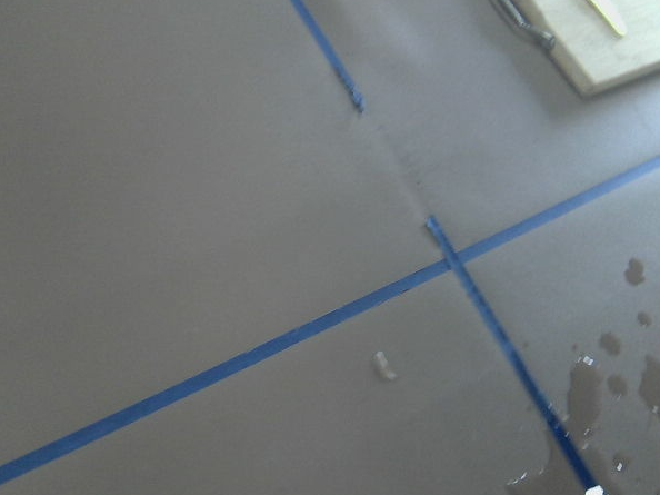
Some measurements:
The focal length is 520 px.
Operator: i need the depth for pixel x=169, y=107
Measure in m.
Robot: 0.418
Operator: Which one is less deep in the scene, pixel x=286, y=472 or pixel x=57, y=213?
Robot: pixel x=286, y=472
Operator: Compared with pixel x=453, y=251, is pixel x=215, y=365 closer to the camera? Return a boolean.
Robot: True
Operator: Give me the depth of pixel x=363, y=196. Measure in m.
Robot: 0.411
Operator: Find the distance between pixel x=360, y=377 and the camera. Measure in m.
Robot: 0.350
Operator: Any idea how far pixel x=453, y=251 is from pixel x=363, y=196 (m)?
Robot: 0.083
